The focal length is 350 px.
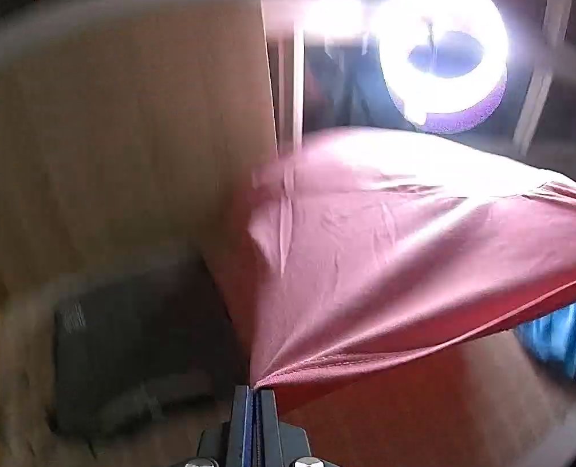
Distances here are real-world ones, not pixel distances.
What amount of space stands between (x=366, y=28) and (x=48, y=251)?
2.164ft

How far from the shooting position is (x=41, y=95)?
369mm

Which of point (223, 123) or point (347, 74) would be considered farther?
point (347, 74)

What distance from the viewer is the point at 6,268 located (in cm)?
45.6

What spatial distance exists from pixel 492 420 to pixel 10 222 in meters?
0.788

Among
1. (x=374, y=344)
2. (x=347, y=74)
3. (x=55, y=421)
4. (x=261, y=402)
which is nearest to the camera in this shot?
(x=261, y=402)

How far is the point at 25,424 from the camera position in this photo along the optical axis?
1.158 ft

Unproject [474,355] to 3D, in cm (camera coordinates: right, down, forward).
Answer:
(29.7, 17.4, 47.0)

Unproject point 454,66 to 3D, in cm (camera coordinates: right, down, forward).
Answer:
(31.3, -32.9, 55.9)

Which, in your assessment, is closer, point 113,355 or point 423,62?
point 113,355

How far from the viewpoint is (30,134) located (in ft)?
1.256

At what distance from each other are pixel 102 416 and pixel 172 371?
110 mm

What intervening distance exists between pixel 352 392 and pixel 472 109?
1.814ft

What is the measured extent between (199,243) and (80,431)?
35.9 centimetres

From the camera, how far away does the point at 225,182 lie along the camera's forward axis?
1.806 feet

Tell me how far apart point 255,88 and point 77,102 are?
0.253 m

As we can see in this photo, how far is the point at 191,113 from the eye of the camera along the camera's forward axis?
471 millimetres

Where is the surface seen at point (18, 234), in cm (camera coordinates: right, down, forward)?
(-42.3, -2.1, 44.1)

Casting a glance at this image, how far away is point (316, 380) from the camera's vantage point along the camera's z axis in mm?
125

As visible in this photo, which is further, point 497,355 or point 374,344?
point 497,355

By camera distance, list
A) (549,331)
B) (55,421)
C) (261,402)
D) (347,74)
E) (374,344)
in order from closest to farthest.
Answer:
1. (261,402)
2. (374,344)
3. (55,421)
4. (549,331)
5. (347,74)

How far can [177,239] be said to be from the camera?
571mm

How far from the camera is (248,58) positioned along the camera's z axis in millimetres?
465
